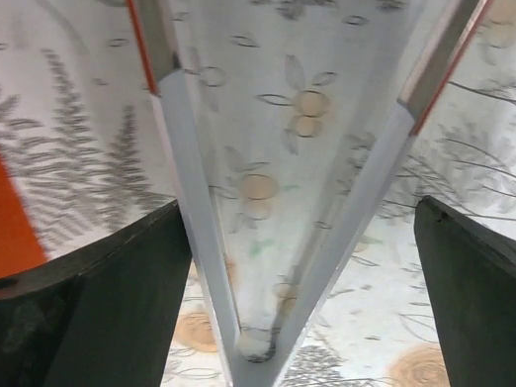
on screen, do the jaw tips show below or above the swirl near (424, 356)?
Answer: Above.
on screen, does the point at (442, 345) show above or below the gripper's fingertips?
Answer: Below.
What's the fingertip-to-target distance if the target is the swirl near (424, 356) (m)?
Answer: About 0.100 m.
